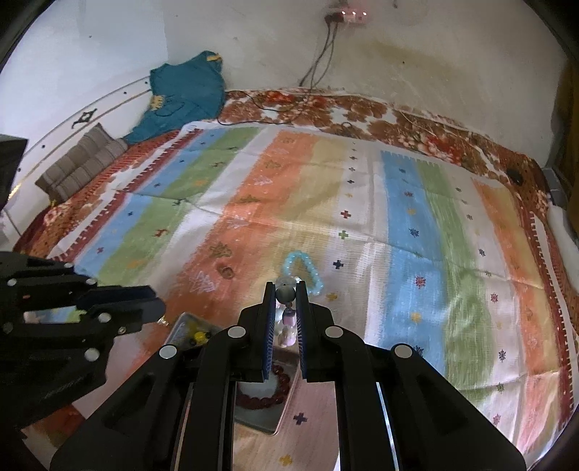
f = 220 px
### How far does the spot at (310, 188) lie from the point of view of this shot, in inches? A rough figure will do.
18in

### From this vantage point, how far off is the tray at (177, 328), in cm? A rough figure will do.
21cm

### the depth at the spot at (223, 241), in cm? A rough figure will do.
37cm

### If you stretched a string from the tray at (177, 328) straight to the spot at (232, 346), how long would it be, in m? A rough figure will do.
0.19m

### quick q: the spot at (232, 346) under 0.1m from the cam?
yep

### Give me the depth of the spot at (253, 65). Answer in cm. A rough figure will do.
81cm

